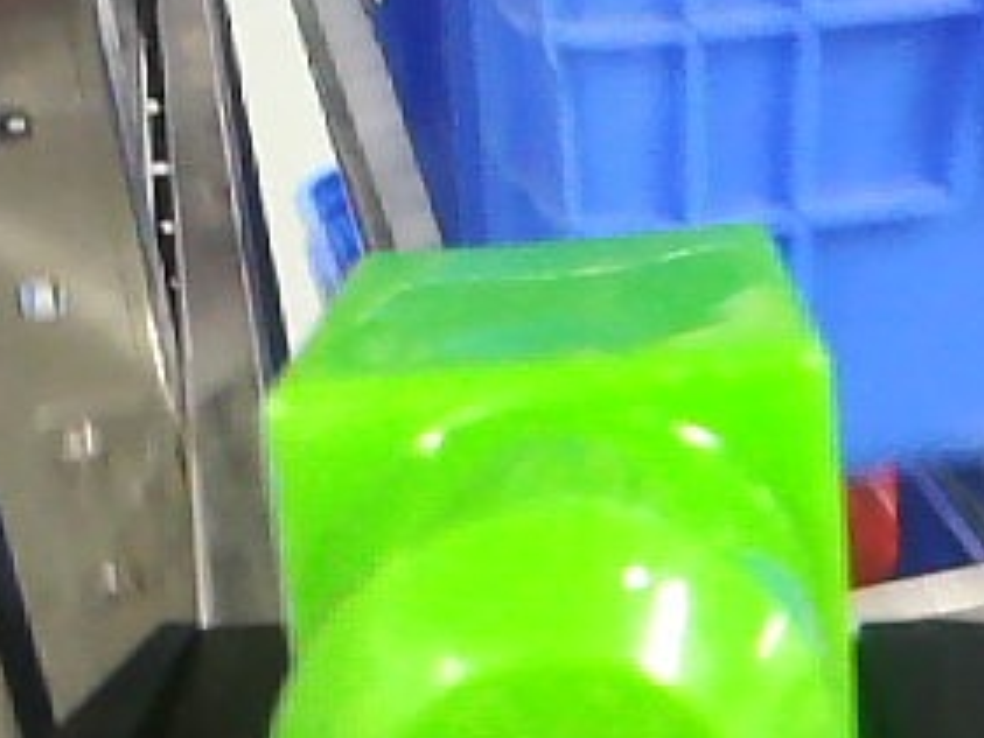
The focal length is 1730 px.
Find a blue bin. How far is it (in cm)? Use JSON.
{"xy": [964, 8], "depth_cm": 38.7}
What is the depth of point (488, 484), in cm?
9.8
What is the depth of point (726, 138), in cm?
39.8
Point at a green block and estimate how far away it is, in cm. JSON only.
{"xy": [544, 494], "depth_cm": 9.6}
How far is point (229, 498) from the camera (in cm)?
49.1
